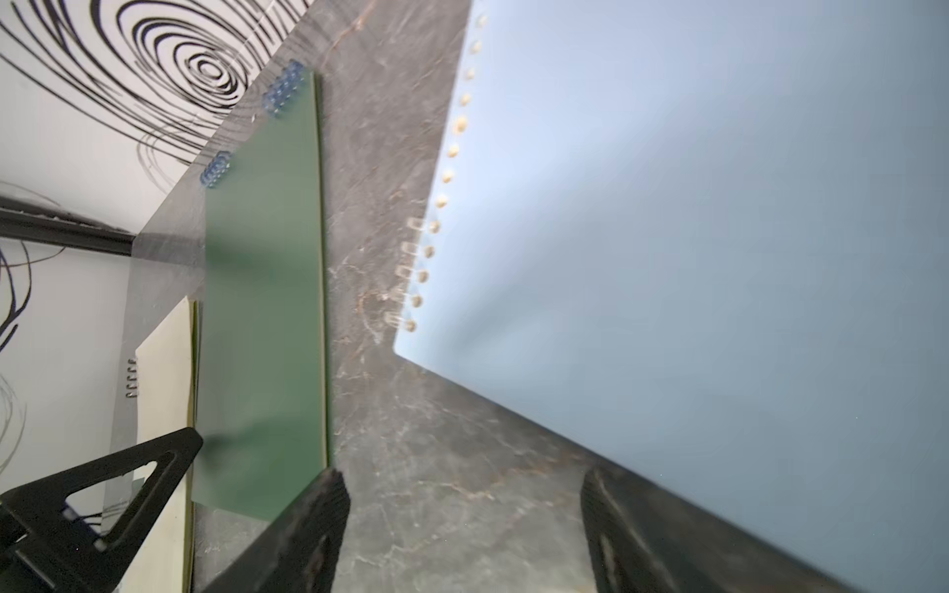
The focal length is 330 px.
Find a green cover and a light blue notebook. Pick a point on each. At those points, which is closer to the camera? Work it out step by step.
Green cover: pixel (262, 381), depth ≈ 22.1 cm
Light blue notebook: pixel (683, 237), depth ≈ 9.1 cm
Compare the depths: 9.1 < 22.1
Answer: light blue notebook
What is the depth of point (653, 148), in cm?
9.7
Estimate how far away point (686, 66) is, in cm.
9.5
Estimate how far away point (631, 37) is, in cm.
10.4
